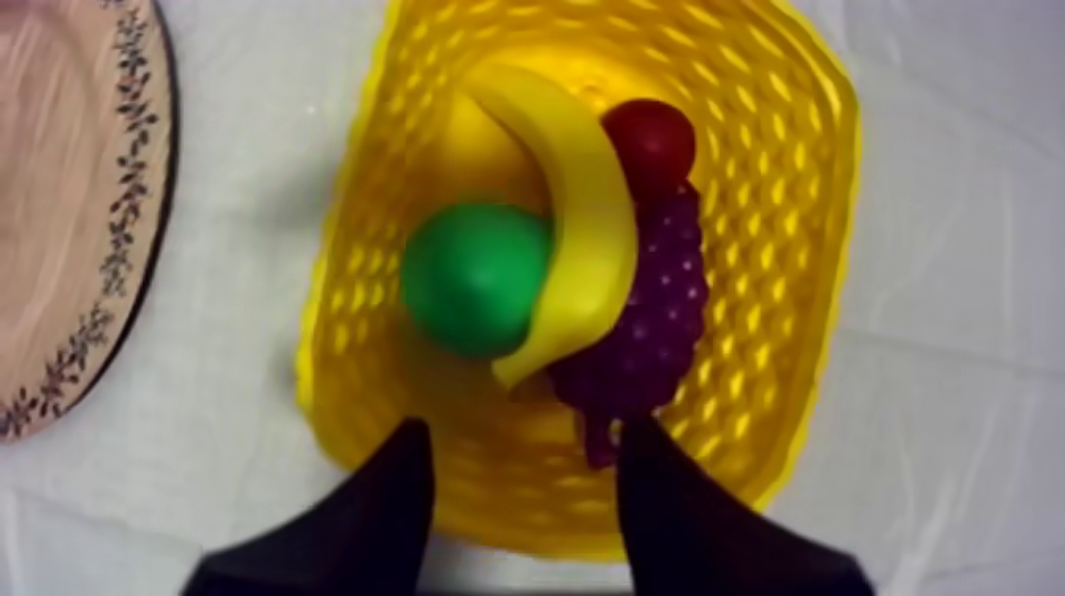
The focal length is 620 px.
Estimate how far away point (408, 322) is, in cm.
24.7
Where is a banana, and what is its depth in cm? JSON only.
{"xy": [574, 206], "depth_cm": 22.6}
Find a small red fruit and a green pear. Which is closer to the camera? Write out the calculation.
Small red fruit: at (650, 141), depth ≈ 25.2 cm
Green pear: at (466, 282), depth ≈ 22.2 cm
Compare the depths: 22.2 < 25.2
Answer: green pear
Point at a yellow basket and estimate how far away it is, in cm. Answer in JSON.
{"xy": [799, 238], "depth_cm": 23.6}
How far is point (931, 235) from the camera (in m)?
0.33
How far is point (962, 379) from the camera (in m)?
0.34
